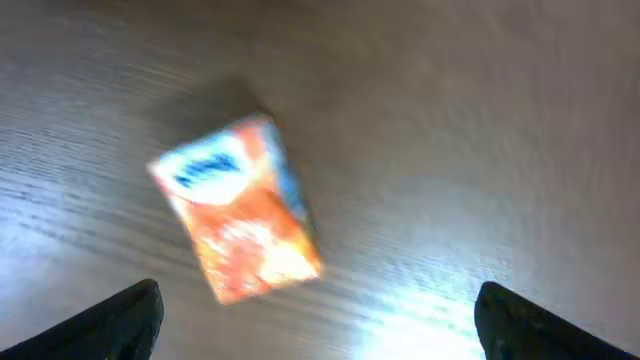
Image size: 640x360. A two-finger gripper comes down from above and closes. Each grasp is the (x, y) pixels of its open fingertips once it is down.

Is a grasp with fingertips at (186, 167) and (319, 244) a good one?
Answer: No

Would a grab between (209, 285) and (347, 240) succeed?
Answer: Yes

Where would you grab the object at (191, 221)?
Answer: [[202, 270], [318, 174]]

